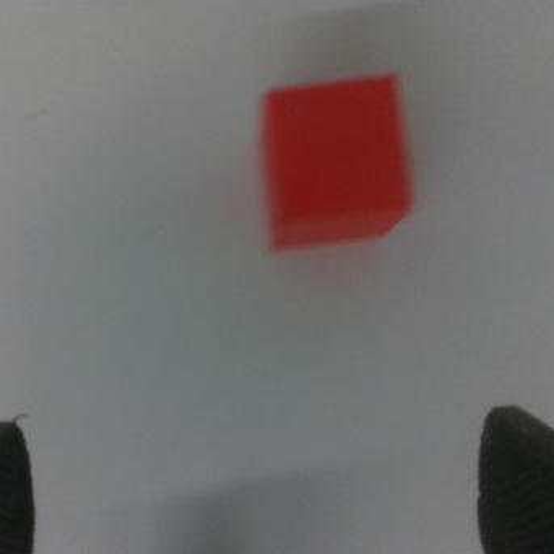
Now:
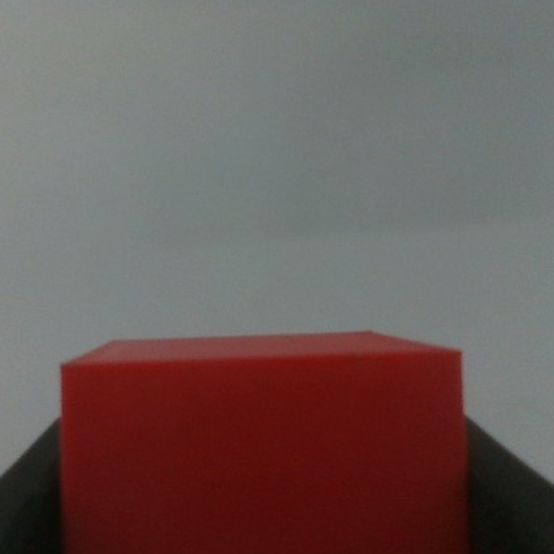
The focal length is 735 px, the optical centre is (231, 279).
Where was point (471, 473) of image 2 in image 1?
on the gripper
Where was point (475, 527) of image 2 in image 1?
on the gripper
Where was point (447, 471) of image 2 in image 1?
on the gripper
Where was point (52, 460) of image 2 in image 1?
on the gripper
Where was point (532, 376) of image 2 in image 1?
out of view
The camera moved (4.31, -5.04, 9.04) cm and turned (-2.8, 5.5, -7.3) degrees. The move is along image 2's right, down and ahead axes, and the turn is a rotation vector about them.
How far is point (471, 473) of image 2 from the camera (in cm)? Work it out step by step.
Match in image 1: it moves with the camera, so can't triangulate
Depth ≈ 9.5 cm
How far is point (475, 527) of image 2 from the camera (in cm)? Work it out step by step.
Match in image 1: it moves with the camera, so can't triangulate
Depth ≈ 9.4 cm
